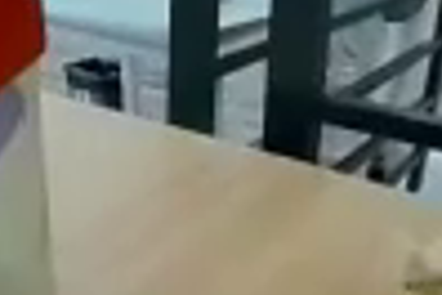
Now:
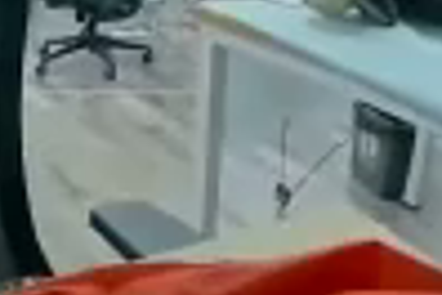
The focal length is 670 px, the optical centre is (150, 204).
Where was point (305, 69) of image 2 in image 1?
out of view
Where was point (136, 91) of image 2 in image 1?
out of view
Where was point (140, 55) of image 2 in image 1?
out of view
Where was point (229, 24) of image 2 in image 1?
out of view
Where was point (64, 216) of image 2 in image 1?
out of view
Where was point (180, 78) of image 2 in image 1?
out of view
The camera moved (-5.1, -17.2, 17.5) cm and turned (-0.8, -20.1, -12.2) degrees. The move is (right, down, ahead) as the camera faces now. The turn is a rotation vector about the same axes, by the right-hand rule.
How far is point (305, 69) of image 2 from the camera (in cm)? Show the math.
Match in image 1: out of view, so can't triangulate
Depth by eye ≈ 129.2 cm
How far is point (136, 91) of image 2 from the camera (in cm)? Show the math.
Match in image 1: out of view, so can't triangulate
Depth by eye ≈ 329.3 cm
